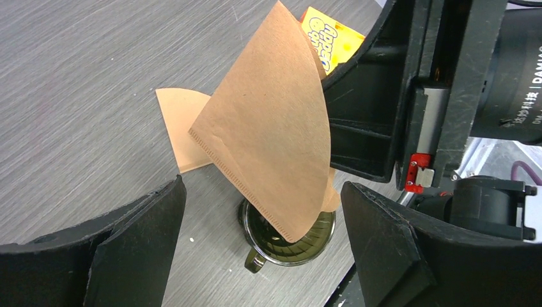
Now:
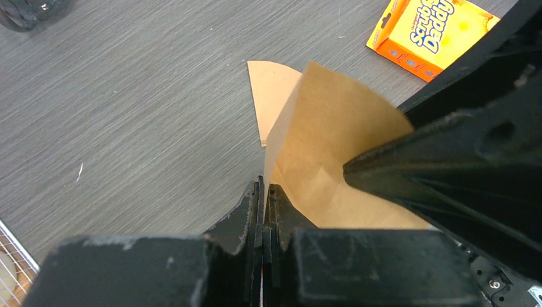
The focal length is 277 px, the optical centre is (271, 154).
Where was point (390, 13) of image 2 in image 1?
hidden
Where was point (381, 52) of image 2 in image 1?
hidden
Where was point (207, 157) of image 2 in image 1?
[122, 192]
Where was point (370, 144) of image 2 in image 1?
moved
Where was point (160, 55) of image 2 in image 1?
[54, 90]
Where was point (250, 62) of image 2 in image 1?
[158, 91]
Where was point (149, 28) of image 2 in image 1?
[37, 61]
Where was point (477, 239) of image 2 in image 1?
moved
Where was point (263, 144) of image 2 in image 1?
[181, 170]
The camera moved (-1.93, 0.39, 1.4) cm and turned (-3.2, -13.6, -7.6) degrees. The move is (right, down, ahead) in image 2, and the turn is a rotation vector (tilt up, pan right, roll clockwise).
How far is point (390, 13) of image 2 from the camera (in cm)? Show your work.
Match in image 1: hidden, so can't triangulate
Depth ≈ 39.7 cm
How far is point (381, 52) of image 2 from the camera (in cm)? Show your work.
Match in image 1: hidden, so can't triangulate
Depth ≈ 38.0 cm
